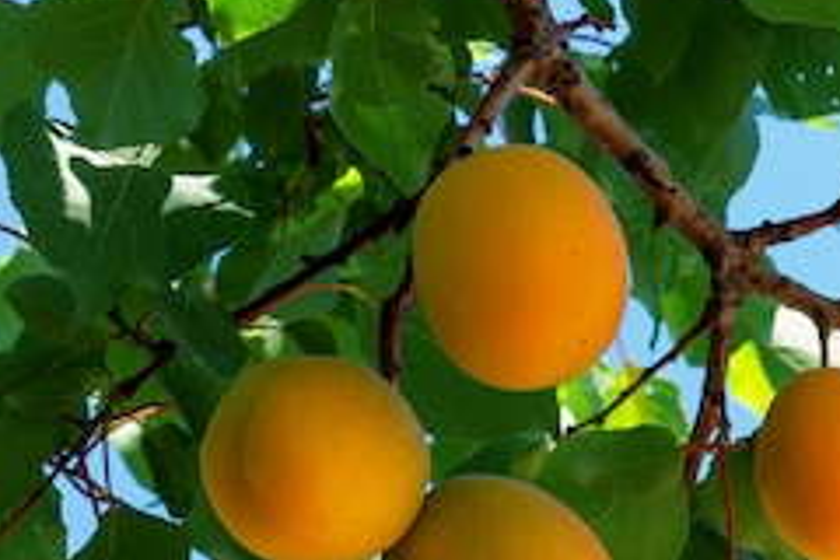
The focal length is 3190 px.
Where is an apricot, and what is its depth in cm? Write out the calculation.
Position in the image: (519, 267)
Endpoints: (491, 148), (547, 386)
Size in pixels = √((547 - 491)² + (386 - 148)²) = 244 px
Real size ≈ 4.9 cm
Distance = focal length · real size / size in pixels = 3190 · 4.9 / 244 = 64.1 cm
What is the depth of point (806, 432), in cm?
68.5
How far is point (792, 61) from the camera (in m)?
0.81
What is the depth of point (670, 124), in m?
0.80
